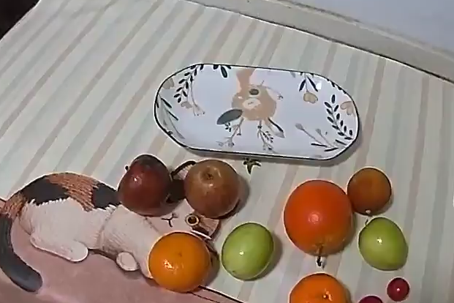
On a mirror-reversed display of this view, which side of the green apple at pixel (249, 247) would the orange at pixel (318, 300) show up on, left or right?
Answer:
left
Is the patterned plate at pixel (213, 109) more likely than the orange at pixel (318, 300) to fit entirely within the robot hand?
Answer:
no
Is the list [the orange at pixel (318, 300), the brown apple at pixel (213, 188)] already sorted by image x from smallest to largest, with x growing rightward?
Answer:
no
